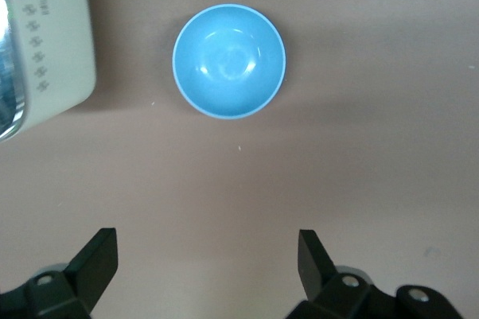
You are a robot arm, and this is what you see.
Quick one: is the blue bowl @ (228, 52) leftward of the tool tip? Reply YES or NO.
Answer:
NO.
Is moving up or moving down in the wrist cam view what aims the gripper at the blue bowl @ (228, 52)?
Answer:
up
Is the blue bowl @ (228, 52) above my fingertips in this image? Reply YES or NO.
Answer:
YES.
